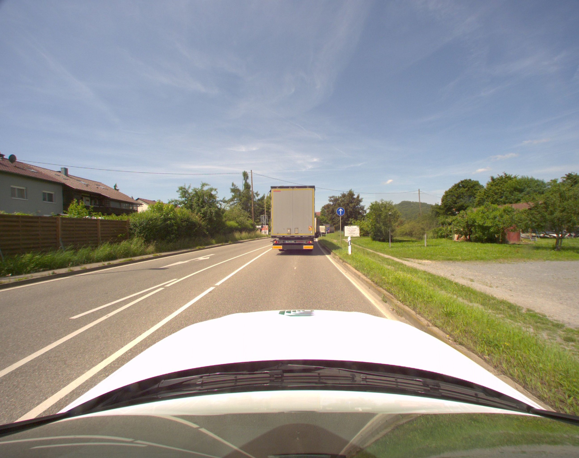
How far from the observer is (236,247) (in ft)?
61.2

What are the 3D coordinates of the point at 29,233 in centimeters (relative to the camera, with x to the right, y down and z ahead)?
(-992, 20, 814)

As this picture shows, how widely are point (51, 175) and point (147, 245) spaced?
26.7m

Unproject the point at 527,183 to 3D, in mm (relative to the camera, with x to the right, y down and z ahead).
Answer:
(41940, -7829, 38800)

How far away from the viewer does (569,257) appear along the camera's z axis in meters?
12.2

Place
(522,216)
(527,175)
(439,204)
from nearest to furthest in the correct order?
(522,216)
(527,175)
(439,204)

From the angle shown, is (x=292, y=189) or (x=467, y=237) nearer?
(x=292, y=189)

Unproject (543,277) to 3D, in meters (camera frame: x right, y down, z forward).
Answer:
(9.09, 1.78, 7.88)

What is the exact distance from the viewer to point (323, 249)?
626 inches

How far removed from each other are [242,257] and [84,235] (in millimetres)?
7381

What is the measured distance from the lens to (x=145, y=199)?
66.8 m

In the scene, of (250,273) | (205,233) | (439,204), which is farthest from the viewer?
(439,204)

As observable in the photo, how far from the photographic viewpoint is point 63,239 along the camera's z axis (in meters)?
9.33

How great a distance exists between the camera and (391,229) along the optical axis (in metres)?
17.8

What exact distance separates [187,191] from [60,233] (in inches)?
543

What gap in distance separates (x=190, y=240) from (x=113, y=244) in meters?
6.78

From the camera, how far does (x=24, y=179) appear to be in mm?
22931

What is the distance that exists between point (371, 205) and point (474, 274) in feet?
214

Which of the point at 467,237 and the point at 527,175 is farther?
the point at 527,175

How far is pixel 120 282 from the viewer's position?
632 cm

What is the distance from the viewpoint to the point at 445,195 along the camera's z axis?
55.2 meters

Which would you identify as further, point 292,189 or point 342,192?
point 342,192

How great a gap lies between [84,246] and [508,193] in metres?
58.3
